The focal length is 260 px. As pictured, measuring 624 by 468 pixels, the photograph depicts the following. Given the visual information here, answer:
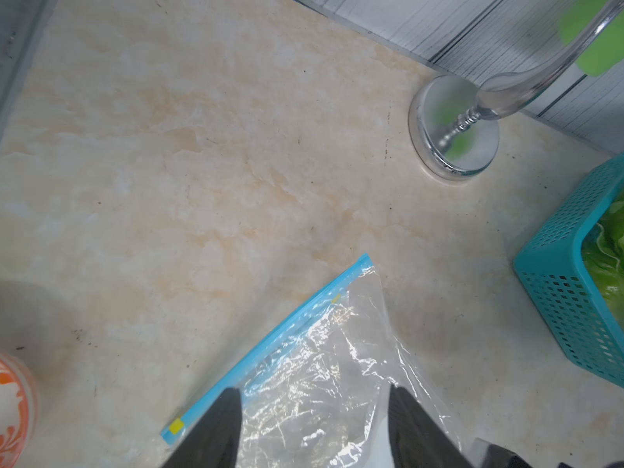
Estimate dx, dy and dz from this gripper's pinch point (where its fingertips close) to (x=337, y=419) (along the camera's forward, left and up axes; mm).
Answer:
(197, -31, -143)

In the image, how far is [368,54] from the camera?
38.4cm

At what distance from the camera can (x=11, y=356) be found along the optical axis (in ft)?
0.681

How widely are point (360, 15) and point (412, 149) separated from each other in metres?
0.182

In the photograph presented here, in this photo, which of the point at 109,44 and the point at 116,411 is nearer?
the point at 116,411

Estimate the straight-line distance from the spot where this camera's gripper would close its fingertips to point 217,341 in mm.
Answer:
208

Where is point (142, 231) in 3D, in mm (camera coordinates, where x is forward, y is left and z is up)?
(265, 174, 2)

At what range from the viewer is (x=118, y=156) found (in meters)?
0.269

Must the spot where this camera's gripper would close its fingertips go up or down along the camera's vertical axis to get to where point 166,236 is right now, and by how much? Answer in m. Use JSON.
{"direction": "up", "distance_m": 0.051}

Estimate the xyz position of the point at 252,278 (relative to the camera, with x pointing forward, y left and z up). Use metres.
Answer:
(0.290, 0.067, -0.047)

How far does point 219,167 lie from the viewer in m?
0.298

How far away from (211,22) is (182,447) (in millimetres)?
399

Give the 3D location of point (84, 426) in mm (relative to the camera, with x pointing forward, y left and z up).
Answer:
(225, 206, -163)

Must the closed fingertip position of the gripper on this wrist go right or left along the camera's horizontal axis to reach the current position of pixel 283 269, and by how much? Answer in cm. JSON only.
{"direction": "left", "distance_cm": 3.1}

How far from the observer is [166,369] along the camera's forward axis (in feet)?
0.826

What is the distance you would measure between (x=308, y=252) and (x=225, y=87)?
0.210 metres

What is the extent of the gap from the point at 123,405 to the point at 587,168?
774 millimetres

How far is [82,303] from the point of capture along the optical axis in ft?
0.787

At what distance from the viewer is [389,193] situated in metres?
0.359

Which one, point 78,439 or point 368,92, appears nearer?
point 78,439

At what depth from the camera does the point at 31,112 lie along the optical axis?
25.3 centimetres

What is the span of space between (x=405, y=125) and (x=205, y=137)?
0.891 ft

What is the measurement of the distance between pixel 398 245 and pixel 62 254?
368 mm

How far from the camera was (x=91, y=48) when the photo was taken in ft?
0.916

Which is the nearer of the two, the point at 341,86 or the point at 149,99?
the point at 149,99

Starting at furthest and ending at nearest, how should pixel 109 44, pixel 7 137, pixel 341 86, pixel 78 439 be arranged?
pixel 341 86
pixel 109 44
pixel 7 137
pixel 78 439

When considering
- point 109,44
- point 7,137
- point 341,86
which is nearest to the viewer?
point 7,137
